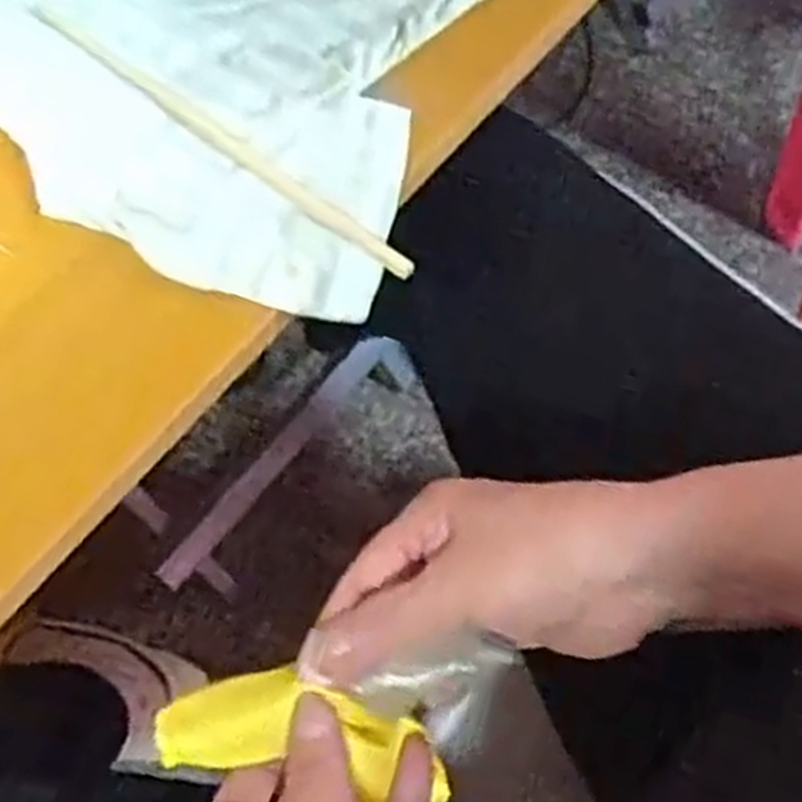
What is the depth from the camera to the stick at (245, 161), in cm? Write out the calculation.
Edge pixels: (45, 12), (412, 277)
Real size across the line of sight ≈ 19.0 cm
Size in the image = √((412 − 45)² + (277 − 12)²) = 453 px
Focal length ≈ 1090 px
Depth = focal length × real size ÷ size in the image = 1090 × 19.0 ÷ 453 = 45.7 cm
